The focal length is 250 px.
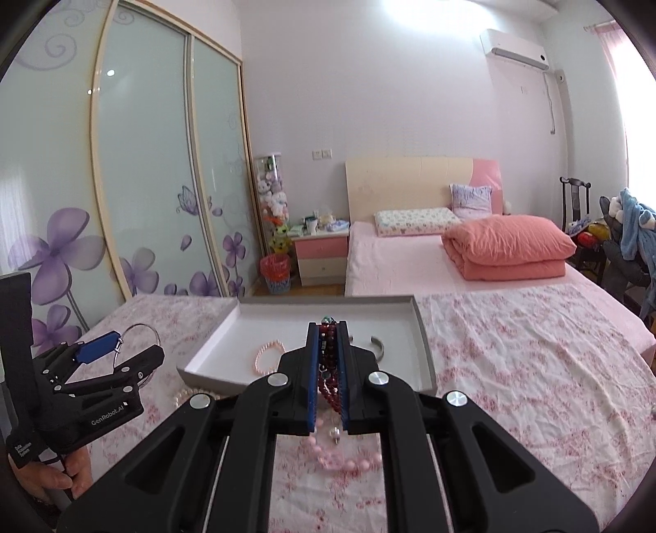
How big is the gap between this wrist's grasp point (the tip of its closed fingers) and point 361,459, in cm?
16.2

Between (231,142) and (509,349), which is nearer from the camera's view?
(509,349)

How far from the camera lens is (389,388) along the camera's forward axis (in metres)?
0.072

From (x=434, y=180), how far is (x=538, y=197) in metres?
1.308

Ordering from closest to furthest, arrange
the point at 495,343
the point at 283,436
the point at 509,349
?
1. the point at 283,436
2. the point at 509,349
3. the point at 495,343

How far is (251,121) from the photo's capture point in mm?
2047

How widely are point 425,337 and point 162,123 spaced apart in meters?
1.597

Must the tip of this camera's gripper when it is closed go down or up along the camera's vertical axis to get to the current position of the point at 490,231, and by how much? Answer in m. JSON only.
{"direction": "up", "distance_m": 0.203}

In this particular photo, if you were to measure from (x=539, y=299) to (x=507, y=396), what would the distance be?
0.278 metres

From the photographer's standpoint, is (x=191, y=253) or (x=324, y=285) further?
(x=324, y=285)

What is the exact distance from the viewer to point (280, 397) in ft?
0.236

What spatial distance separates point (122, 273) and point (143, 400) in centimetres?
85.5

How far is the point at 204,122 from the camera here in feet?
4.715

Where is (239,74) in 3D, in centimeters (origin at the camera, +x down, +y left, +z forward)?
(-184.8, 84.4, 181.8)

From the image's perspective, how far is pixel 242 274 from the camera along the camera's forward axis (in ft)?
6.635

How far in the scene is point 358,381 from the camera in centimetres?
7.9

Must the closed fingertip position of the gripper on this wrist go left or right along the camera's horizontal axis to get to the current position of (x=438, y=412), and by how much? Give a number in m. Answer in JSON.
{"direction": "right", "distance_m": 0.034}

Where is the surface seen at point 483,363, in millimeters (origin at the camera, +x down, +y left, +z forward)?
(129, -206, 269)

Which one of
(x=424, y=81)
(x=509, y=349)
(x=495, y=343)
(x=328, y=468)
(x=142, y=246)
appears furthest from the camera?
(x=424, y=81)

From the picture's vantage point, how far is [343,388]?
78 mm

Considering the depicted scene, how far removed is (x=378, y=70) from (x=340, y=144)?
2.716 feet

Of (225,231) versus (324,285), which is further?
(324,285)

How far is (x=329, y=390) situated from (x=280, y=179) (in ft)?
7.236

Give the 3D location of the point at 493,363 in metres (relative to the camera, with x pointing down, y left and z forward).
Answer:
(0.129, -0.219, 0.263)

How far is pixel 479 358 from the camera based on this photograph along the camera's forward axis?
280 millimetres

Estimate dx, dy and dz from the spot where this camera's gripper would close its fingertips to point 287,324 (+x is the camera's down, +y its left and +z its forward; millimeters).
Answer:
(63, 68, 291)

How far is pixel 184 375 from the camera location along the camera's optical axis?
0.277 metres
